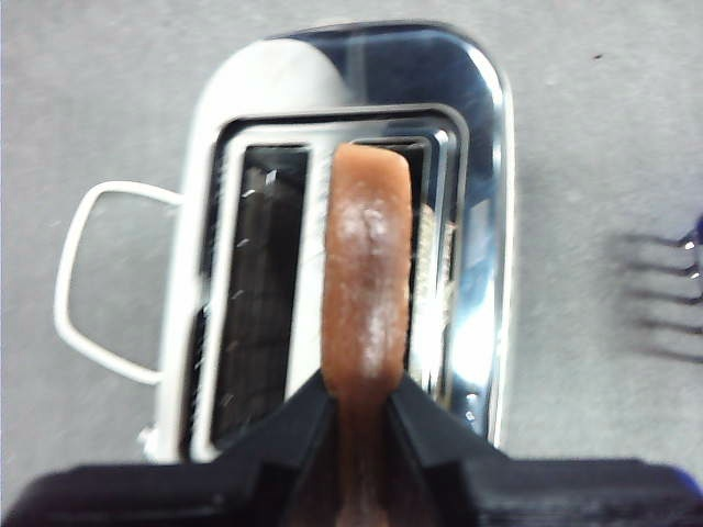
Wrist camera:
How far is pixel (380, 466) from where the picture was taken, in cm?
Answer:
10.3 centimeters
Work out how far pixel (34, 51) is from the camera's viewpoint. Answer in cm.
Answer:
54.9 centimeters
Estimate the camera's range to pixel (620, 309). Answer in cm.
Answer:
34.1 centimeters
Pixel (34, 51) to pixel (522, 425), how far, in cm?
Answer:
61.9 centimeters
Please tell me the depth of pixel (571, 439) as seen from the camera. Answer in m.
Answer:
0.343 meters
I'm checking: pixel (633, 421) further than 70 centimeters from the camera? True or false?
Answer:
False
